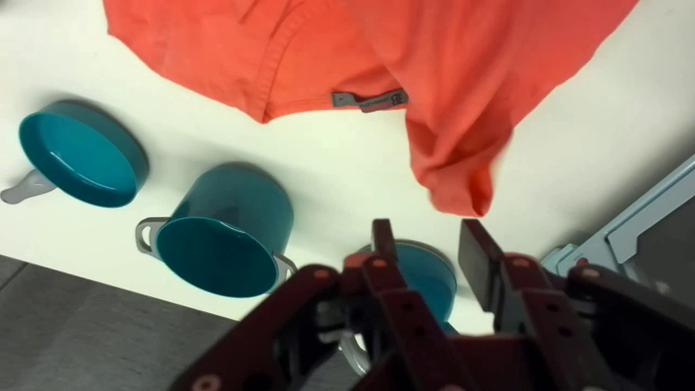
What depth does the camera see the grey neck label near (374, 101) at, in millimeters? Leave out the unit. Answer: 313
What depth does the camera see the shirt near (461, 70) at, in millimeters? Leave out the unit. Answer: 247
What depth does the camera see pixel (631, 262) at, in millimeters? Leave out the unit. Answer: 300
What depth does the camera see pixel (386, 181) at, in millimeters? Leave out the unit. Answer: 375
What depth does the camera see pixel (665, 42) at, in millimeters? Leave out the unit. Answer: 258
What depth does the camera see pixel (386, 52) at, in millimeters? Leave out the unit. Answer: 249
